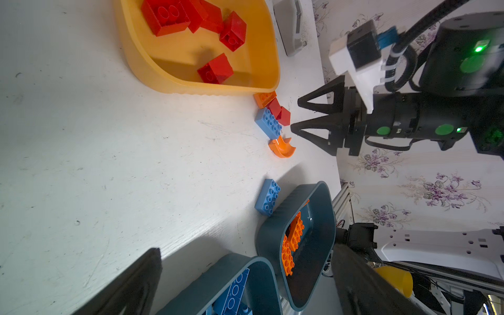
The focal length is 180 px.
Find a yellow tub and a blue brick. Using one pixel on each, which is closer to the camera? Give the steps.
Yellow tub: at (165, 59), depth ≈ 23.8 cm
Blue brick: at (266, 121), depth ≈ 36.4 cm
Compare the depths: 23.8 < 36.4
Closer to the camera: yellow tub
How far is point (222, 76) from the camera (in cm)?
27.0
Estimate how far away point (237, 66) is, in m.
0.337
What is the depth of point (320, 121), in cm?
25.1
